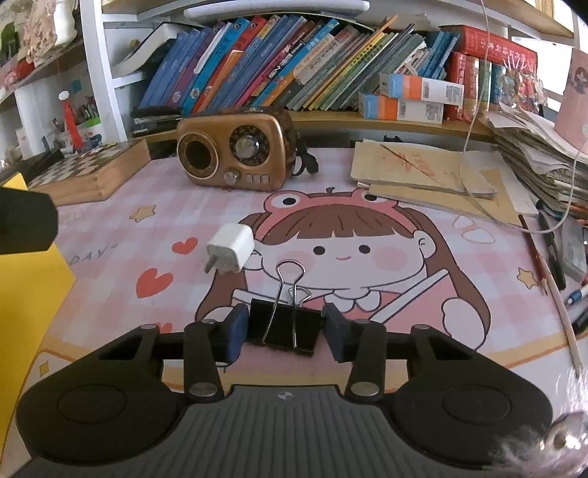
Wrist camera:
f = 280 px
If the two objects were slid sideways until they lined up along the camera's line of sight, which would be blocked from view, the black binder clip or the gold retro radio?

The gold retro radio

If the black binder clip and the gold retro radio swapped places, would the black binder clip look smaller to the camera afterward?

Yes

